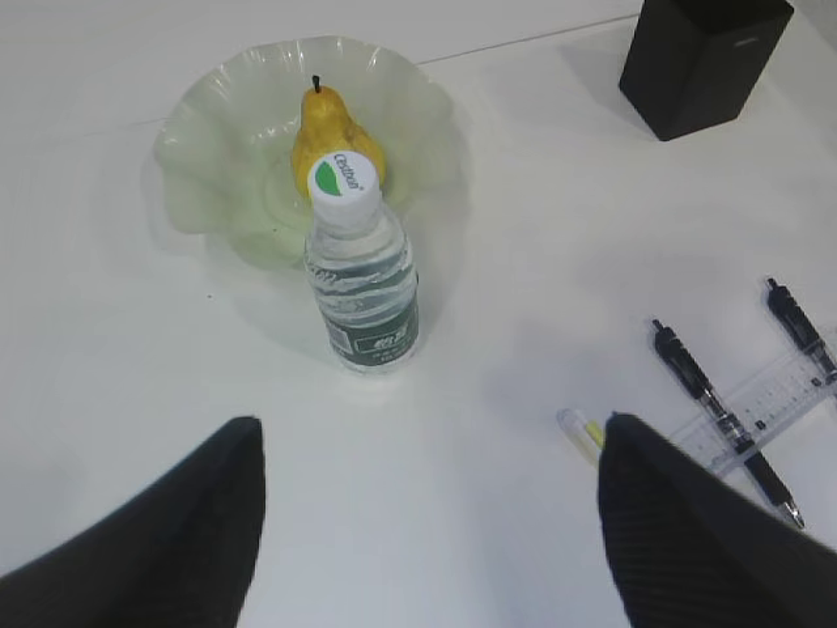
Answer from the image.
In photo terms, if a rope tied to the plate seen at column 211, row 172 is pulled rightwards, does the plate seen at column 211, row 172 move away from the centre or toward the centre?
Answer:
Toward the centre.
Scanning the photo from its left edge to its right, does the centre come after or before the plate seen at column 211, row 172?
Answer:
After.
If this photo were mirrored horizontally, on which side of the gripper would the pear seen at column 324, row 124 appear, right or left?
Answer:
Right.
